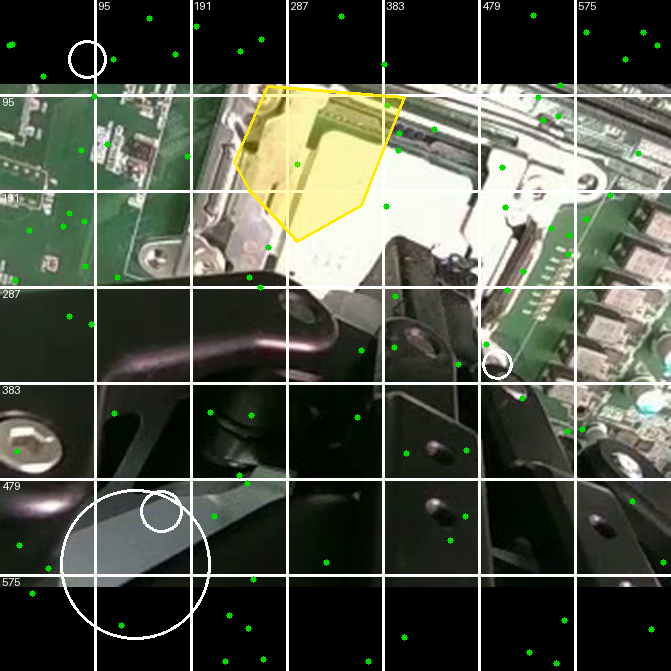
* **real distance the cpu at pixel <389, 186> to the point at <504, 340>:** 6cm
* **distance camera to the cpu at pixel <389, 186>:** 19cm
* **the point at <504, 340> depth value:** 22cm
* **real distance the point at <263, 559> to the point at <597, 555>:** 4cm
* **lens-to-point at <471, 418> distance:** 12cm
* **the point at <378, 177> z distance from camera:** 19cm
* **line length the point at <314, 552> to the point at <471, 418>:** 5cm
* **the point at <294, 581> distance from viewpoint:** 8cm
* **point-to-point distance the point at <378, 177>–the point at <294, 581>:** 13cm
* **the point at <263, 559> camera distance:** 8cm
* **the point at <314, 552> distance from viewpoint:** 8cm
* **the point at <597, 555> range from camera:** 9cm
